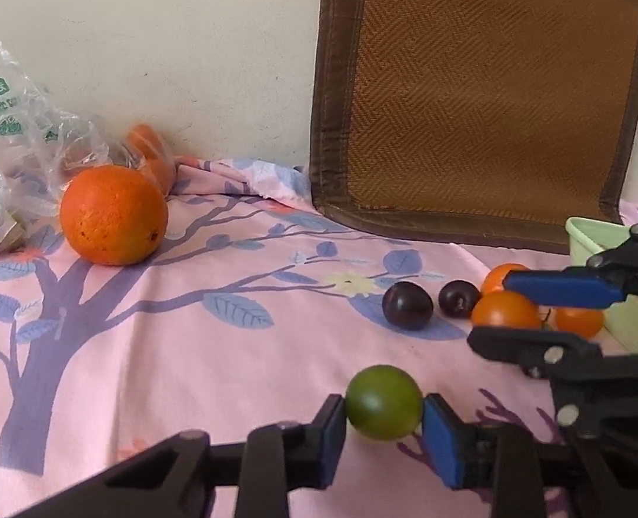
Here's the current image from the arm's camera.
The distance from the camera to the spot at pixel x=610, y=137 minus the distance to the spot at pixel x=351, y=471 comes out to 10.7 in.
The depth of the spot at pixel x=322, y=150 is 16.5 in.
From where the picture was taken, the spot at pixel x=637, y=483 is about 2.4 in away.
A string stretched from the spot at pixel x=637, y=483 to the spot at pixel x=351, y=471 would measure 4.4 in.
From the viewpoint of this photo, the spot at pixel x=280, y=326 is 9.1 in away.
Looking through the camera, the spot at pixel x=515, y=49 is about 14.9 in away.
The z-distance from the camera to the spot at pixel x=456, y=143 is 16.7 in.
